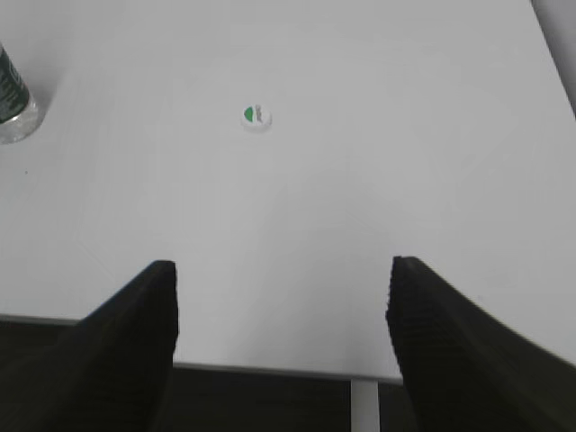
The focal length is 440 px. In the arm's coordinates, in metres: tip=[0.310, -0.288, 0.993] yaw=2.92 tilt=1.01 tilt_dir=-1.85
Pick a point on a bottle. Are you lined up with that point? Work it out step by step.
Bottle: at (21, 119)
Where the gripper would land if it went straight down: (251, 413)
Offset right in the picture ~ -0.221 m
Offset up in the picture ~ 0.249 m
Picture right, in the arm's axes = (cos(yaw), sin(yaw)) = (cos(2.92), sin(2.92)) = (-0.976, 0.220)
Picture up, in the arm's axes = (-sin(yaw), cos(yaw)) = (-0.220, -0.976)
Move = offset right * picture right + offset up * picture up = -0.221 * (-0.976, 0.220) + 0.249 * (-0.220, -0.976) = (0.161, -0.292) m
Target = tip + move = (0.310, -0.288) + (0.161, -0.292) = (0.471, -0.580) m
Length of the move = sqrt(0.161**2 + (-0.292)**2) = 0.333 m
Lined up (within 0.02 m)? 0.333 >= 0.02, so no
